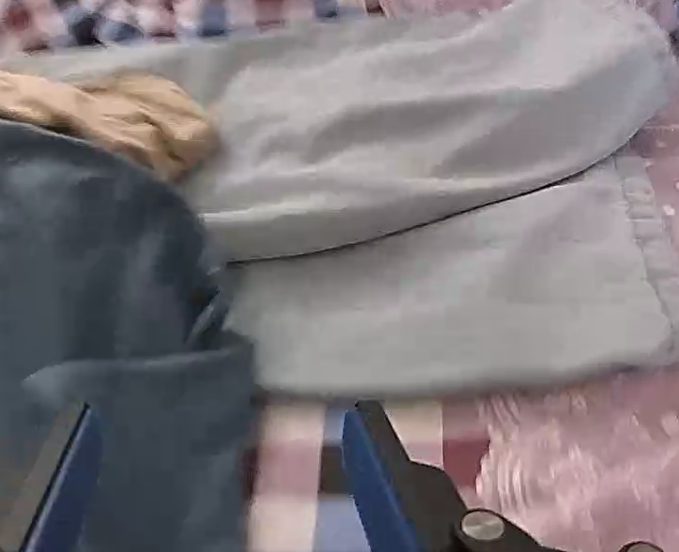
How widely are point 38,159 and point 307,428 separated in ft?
0.596

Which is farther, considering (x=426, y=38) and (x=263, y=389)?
(x=426, y=38)

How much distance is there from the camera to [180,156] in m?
0.314

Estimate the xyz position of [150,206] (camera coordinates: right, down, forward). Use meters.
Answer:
(-0.085, -0.032, 0.251)

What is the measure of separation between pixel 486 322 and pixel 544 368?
0.034 meters

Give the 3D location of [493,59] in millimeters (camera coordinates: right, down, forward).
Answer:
(103, -136, 344)

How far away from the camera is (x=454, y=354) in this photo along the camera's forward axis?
0.795ft

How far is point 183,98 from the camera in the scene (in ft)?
1.140

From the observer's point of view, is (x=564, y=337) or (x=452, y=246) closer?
(x=564, y=337)

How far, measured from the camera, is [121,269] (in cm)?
24.0

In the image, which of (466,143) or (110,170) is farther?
(466,143)

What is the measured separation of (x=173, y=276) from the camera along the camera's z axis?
0.804 feet

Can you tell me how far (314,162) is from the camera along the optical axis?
0.317 metres

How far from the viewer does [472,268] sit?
0.269 metres

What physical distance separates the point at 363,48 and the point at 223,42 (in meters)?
0.107

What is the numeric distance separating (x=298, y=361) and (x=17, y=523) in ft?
0.611

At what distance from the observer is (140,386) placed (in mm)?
218

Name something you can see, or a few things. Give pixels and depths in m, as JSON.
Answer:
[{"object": "pale blue trousers", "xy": [433, 216], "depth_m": 0.292}]
